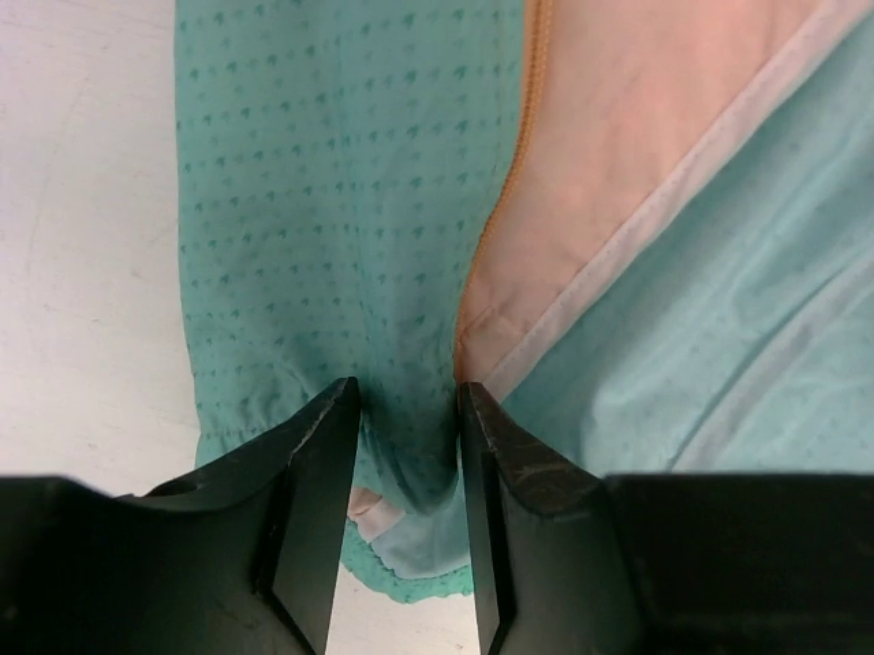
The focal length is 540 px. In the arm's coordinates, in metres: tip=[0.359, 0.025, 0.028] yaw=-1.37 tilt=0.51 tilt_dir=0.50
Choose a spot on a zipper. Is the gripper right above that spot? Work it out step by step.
Zipper: pixel (533, 81)
Where the gripper would land: (407, 392)
Error right in the picture ≈ 0.029 m
Error up in the picture ≈ 0.079 m
Picture right, in the arm's axes = (cos(yaw), sin(yaw)) = (cos(-1.37), sin(-1.37)) = (0.199, -0.980)
Picture up, in the arm's axes = (-sin(yaw), cos(yaw)) = (0.980, 0.199)
Move = error right × picture right + error up × picture up = 0.029 × (0.199, -0.980) + 0.079 × (0.980, 0.199) = (0.083, -0.013) m
Goal = tip + move = (0.359, 0.025) + (0.083, -0.013) = (0.442, 0.012) m
Distance to move = √(0.083² + (-0.013)²) = 0.084 m
Lined up (within 0.02 m)? 0.084 ≥ 0.02, so no
